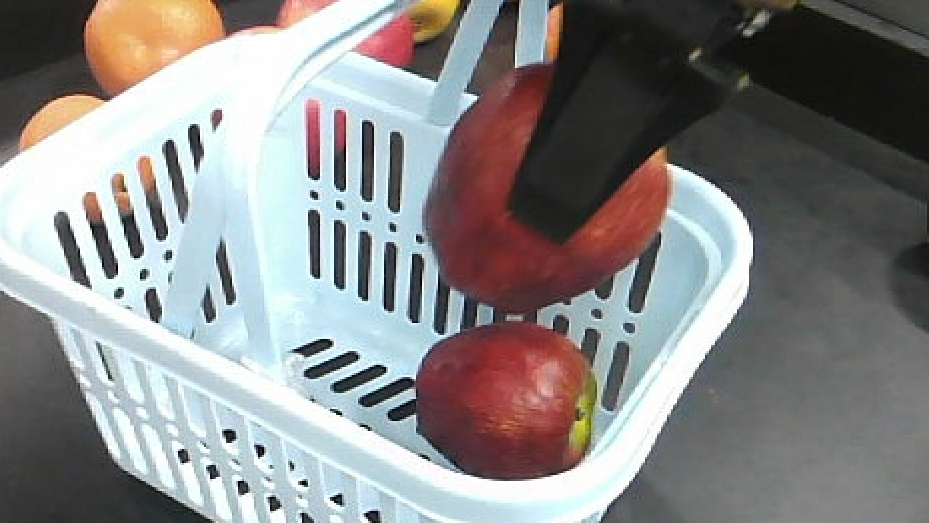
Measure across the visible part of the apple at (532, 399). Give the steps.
True size ≈ 8.1 cm
Opposite edges: (417, 399), (595, 399)
Apparent size = 595 - 417 = 178 px
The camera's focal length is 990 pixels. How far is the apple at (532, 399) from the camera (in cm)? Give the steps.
Depth = focal length · true size / apparent size = 990 · 8.1 / 178 = 45.1 cm
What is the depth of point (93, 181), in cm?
42.3
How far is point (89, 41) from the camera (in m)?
0.665
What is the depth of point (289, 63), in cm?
27.8
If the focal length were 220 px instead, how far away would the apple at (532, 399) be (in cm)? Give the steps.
Depth = focal length · true size / apparent size = 220 · 8.1 / 178 = 10.0 cm
